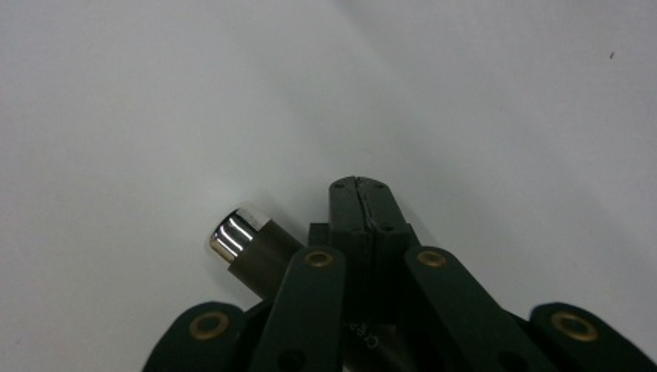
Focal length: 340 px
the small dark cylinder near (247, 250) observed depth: 3.6 in.
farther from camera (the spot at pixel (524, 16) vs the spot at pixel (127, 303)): The spot at pixel (524, 16).
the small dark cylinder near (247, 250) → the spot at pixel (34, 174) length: 3.1 in.
